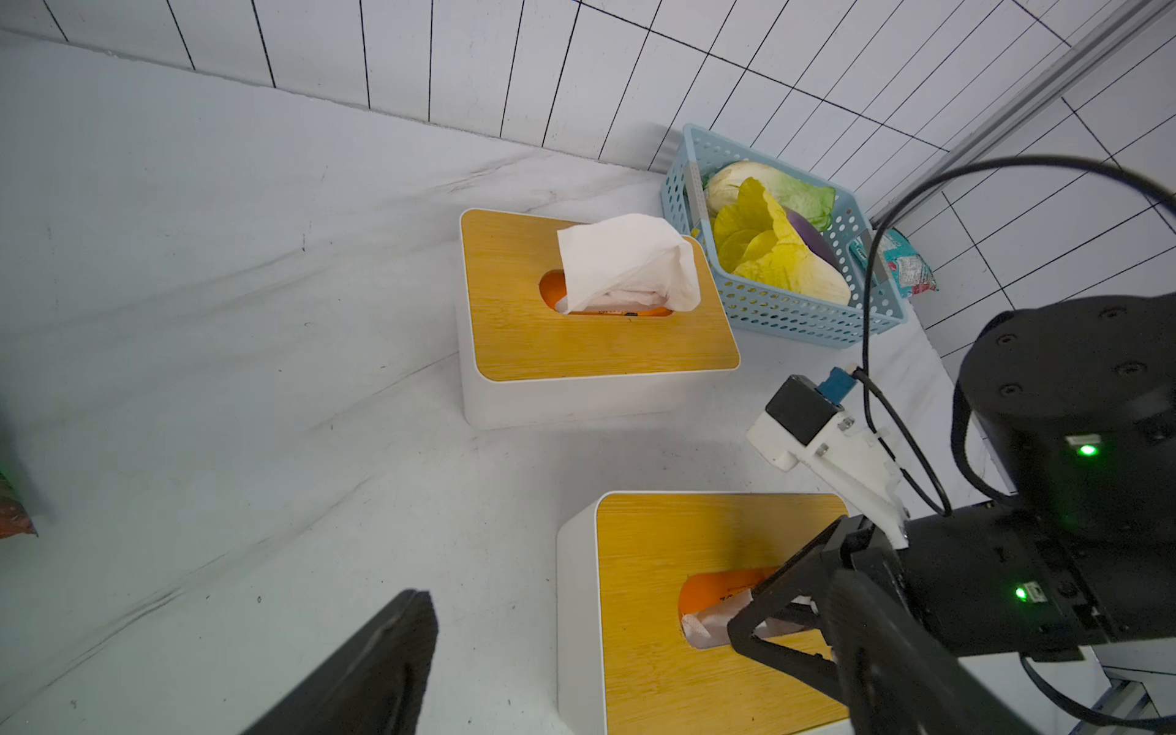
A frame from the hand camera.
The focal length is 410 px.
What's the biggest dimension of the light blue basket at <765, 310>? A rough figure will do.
12 inches
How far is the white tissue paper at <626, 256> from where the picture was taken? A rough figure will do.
10 inches
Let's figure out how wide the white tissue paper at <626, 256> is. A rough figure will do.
3 inches
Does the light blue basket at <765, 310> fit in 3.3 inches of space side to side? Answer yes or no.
no
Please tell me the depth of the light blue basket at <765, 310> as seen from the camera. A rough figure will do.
18 inches
